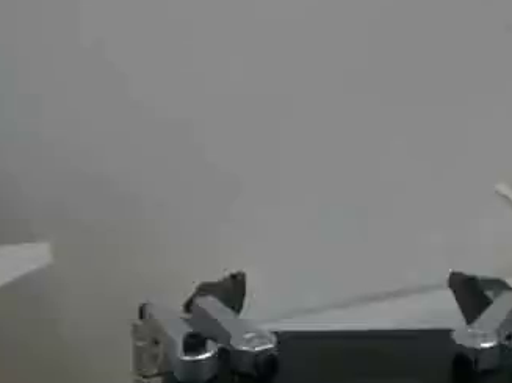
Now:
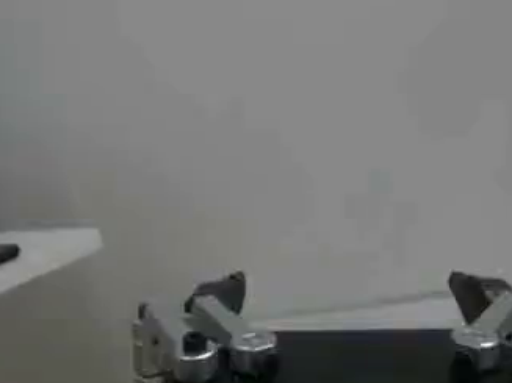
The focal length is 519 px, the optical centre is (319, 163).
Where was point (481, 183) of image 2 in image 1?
[441, 180]
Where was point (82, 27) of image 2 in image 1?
[29, 36]
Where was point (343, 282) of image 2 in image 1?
[309, 285]
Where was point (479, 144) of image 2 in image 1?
[438, 141]
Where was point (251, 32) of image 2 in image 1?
[204, 36]
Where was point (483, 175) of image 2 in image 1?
[442, 172]
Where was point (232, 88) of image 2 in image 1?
[187, 94]
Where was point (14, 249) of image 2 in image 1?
out of view
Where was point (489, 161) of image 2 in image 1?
[448, 157]
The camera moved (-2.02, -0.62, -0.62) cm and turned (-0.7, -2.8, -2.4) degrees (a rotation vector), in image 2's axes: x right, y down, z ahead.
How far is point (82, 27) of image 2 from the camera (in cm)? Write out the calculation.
Same point in image 1: (29, 36)
Lens distortion: small
Corrected for the turn = (29, 36) rotated by (0.7, 2.8, 2.4) degrees = (66, 21)
Shift in x = 66 − 82 = -16 px
Pixels from centre = 66 − 319 = -253 px
Depth = (focal length × move right − pixels from centre × move ahead) / shift = (519 × (-2.02) − (-253) × (-0.62)) / (-16) = (-1048.38 − 156.86) / (-16) = -1205.24 / (-16) = 75.3 cm
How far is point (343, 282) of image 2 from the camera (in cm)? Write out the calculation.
Same point in image 1: (309, 285)
Lens distortion: small
Corrected for the turn = (309, 285) rotated by (0.7, 2.8, 2.4) degrees = (329, 278)
Shift in x = 329 − 343 = -14 px
Pixels from centre = 329 − 319 = 10 px
Depth = (focal length × move right − pixels from centre × move ahead) / shift = (519 × (-2.02) − 10 × (-0.62)) / (-14) = (-1048.38 − (-6.2)) / (-14) = -1042.18 / (-14) = 74.4 cm
